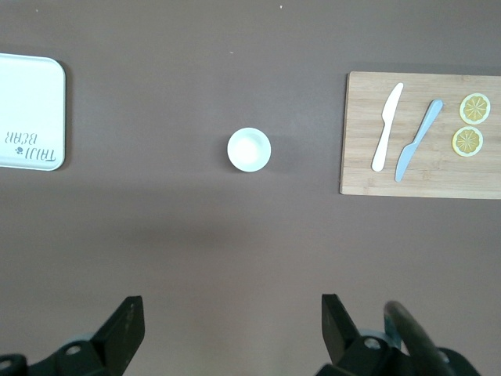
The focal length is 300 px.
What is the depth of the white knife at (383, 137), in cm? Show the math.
True span ≈ 16.7 cm
Endpoints: (375, 171), (396, 85)
Span in pixels = √((396 - 375)² + (171 - 85)²) = 89 px
Depth = focal length × true span / span in pixels = 300 × 16.7 / 89 = 56.3 cm
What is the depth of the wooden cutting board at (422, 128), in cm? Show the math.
True span ≈ 23.5 cm
Endpoints: (420, 196), (424, 74)
Span in pixels = √((424 - 420)² + (196 - 74)²) = 122 px
Depth = focal length × true span / span in pixels = 300 × 23.5 / 122 = 57.8 cm
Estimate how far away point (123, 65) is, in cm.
59.3
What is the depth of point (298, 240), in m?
0.63
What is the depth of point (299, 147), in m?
0.61
